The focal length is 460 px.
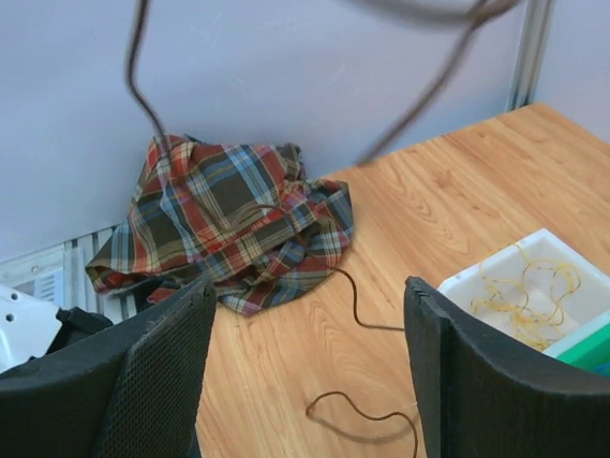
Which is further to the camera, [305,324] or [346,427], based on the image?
[305,324]

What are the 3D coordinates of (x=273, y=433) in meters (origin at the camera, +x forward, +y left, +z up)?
(0.462, 0.030, -0.205)

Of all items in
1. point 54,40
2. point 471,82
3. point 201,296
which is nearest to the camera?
point 201,296

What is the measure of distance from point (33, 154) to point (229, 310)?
0.32 metres

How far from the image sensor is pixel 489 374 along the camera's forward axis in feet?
0.24

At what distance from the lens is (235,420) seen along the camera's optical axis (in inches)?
18.81

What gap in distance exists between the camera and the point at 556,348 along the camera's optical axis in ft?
1.31

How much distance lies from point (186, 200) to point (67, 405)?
20.26 inches

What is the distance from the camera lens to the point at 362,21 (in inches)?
25.29

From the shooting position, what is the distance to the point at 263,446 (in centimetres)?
45.5

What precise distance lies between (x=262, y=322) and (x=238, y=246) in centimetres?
9.6

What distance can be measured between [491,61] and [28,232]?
774 mm

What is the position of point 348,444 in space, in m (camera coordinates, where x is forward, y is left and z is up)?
(0.443, -0.043, -0.209)

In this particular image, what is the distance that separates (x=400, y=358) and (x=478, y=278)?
0.399 ft

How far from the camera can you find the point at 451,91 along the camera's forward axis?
30.50 inches

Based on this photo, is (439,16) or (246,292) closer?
(246,292)

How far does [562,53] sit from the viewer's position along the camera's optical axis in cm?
72.9

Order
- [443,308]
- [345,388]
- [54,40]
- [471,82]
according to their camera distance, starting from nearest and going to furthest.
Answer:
[443,308]
[345,388]
[54,40]
[471,82]

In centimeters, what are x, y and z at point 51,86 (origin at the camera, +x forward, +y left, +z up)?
(56.3, 30.1, 17.0)

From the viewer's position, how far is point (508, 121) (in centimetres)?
77.8

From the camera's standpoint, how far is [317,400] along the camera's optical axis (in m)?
0.48

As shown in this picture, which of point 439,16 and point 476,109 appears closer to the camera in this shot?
point 439,16

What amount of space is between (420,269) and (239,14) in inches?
15.56
